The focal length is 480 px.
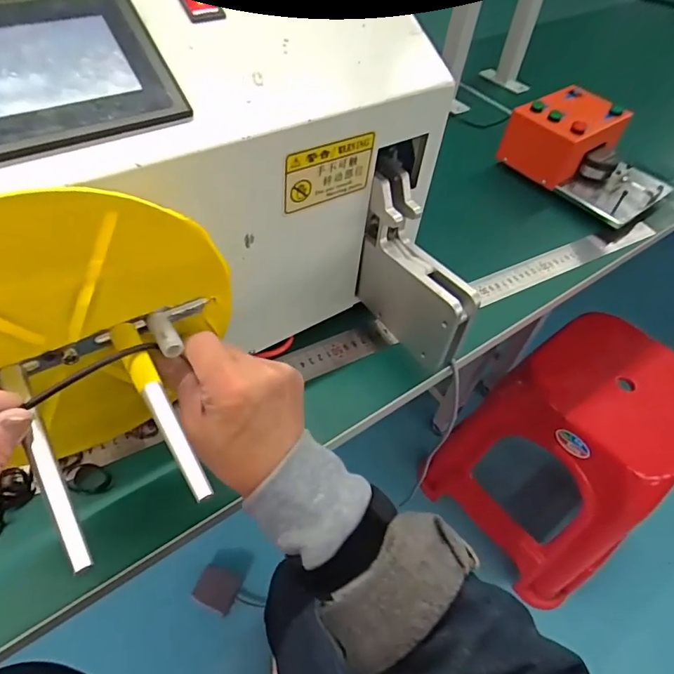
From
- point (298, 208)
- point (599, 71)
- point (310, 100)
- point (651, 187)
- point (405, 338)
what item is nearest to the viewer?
point (310, 100)

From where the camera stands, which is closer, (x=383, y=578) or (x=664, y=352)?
(x=383, y=578)

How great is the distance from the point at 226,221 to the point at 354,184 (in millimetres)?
113

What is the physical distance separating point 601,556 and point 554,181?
0.692 m

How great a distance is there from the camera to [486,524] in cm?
105.7

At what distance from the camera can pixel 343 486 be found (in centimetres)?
29.8

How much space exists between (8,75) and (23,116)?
2.7cm

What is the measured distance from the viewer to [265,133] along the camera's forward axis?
307 mm

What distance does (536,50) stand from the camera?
4.661 feet

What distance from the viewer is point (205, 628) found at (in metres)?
0.975

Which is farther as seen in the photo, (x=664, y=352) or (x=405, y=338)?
(x=664, y=352)

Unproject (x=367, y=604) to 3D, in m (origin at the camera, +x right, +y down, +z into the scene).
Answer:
(0.017, 0.147, 0.265)

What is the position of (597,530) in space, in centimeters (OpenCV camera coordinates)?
(45.8, 34.1, 85.0)

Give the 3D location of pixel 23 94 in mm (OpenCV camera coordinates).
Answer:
(-168, -130, 258)

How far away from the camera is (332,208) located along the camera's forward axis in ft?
1.311

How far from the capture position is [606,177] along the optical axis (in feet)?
2.292

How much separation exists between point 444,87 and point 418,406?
100.1cm

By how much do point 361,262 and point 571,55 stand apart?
1.302m

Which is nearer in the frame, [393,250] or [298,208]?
[298,208]

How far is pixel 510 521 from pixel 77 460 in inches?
35.01

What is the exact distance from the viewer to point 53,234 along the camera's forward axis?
222 millimetres

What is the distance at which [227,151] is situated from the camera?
300mm

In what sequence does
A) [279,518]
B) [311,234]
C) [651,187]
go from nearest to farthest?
[279,518] < [311,234] < [651,187]
